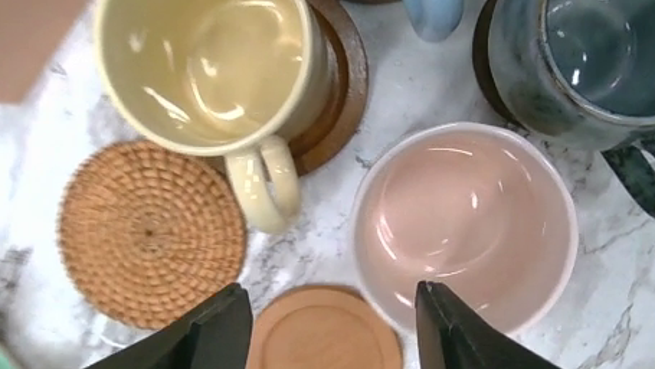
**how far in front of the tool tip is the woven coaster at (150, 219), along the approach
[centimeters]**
~12.2 centimeters

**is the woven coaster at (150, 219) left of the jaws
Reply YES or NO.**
YES

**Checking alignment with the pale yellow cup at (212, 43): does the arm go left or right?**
Left

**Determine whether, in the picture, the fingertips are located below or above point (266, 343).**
Above

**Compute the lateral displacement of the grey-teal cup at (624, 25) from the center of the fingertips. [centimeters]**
Right 14.0 centimeters

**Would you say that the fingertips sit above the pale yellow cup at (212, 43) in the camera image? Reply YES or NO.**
NO

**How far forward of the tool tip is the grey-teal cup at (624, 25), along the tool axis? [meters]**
~0.171 meters

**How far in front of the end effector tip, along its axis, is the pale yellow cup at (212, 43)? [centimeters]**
~17.5 centimeters

